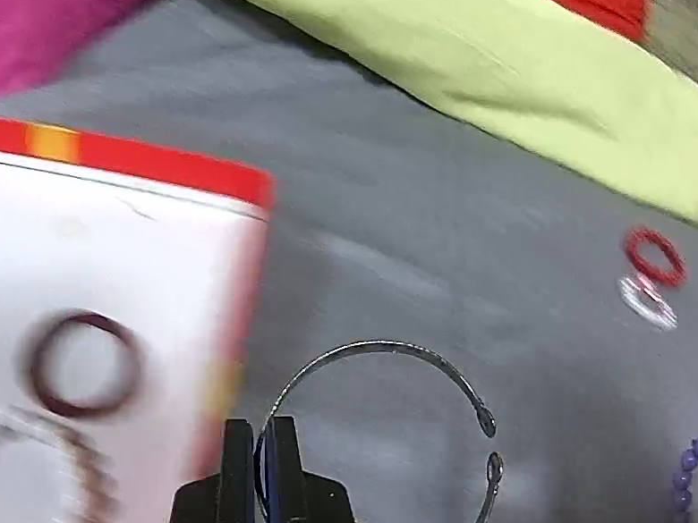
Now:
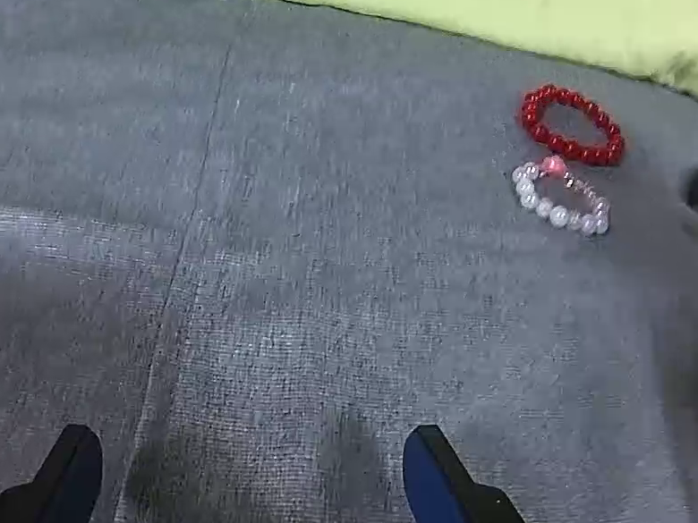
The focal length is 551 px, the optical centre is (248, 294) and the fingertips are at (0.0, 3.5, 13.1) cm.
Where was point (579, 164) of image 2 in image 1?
[657, 283]
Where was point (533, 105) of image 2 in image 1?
[632, 239]
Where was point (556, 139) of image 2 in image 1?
[644, 263]
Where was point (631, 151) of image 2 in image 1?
[689, 279]
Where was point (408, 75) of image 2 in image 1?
[561, 204]
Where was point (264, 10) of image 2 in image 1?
[470, 135]
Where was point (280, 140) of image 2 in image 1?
[497, 235]
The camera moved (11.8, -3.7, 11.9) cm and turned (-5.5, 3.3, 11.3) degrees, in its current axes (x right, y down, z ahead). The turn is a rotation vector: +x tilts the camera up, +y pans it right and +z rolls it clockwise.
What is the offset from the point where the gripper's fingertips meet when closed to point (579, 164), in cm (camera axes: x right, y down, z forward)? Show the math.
Match in image 1: (657, 283)
Lens distortion: too large to triangulate
Estimated depth ≈ 22.7 cm
Right of the camera ≈ 16.1 cm
Down from the camera ≈ -6.3 cm
Offset = (right, down, depth) − fingertips = (16.1, -6.3, 22.7) − (0.0, 3.5, 13.1) = (16.1, -9.8, 9.6) cm
Would closing now pinch that exact spot? no
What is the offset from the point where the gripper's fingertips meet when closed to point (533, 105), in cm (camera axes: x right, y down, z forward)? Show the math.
Match in image 1: (632, 239)
Lens distortion: too large to triangulate
Estimated depth ≈ 24.3 cm
Right of the camera ≈ 14.6 cm
Down from the camera ≈ -9.7 cm
Offset = (right, down, depth) − fingertips = (14.6, -9.7, 24.3) − (0.0, 3.5, 13.1) = (14.6, -13.2, 11.2) cm
Would closing now pinch that exact spot? no
